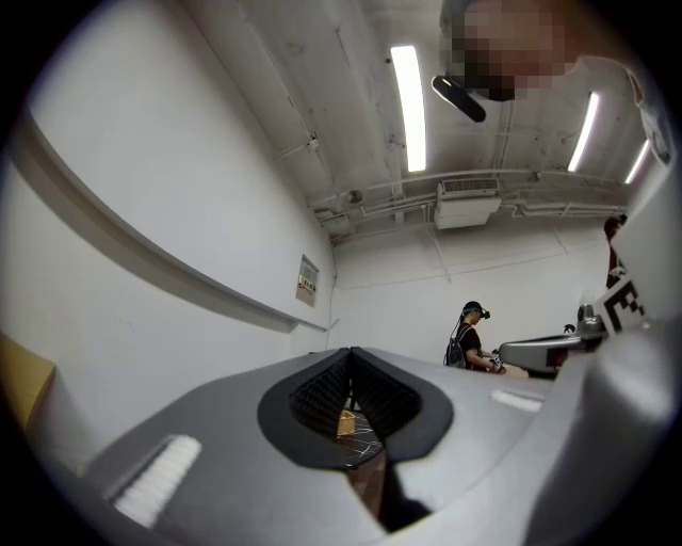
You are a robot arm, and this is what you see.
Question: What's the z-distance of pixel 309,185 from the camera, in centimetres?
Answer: Roughly 196 centimetres.

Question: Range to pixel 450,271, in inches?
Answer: Roughly 81 inches.

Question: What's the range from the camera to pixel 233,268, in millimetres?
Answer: Roughly 951 millimetres.

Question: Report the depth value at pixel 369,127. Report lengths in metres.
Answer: Roughly 1.47 metres.

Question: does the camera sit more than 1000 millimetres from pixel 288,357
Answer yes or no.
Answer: Yes.

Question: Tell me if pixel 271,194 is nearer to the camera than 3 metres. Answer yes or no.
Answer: Yes.

